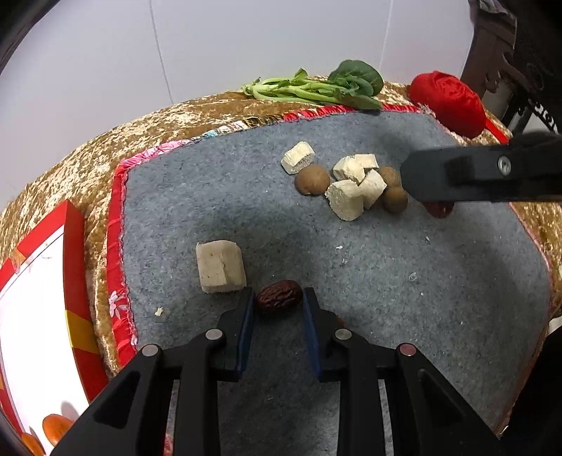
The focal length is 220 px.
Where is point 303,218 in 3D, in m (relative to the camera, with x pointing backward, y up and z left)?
(-0.152, 0.013, -0.018)

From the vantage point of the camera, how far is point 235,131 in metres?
0.187

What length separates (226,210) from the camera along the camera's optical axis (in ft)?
0.484

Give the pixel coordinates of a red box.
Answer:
(75, 253)

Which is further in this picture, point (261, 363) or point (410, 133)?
point (410, 133)

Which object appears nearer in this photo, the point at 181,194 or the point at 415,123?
the point at 181,194

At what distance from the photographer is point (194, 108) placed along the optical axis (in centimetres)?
22.2

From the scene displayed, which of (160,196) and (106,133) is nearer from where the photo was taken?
(160,196)

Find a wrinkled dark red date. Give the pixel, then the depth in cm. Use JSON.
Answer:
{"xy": [279, 298], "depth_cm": 11.2}

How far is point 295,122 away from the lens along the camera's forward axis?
200 mm

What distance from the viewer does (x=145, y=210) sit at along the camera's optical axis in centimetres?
14.1

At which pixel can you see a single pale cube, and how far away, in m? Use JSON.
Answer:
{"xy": [220, 266], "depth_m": 0.110}

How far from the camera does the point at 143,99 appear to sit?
213 mm

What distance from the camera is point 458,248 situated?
0.143 meters

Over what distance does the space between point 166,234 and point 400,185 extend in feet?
0.615

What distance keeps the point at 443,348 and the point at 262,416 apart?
118mm

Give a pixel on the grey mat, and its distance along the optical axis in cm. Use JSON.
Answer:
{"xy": [386, 280], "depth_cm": 12.9}

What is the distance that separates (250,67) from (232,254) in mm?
289

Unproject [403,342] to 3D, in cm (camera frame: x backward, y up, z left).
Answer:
(-10.4, -6.3, -7.5)

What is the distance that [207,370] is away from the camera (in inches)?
2.32

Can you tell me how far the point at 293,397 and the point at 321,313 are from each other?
0.052 m
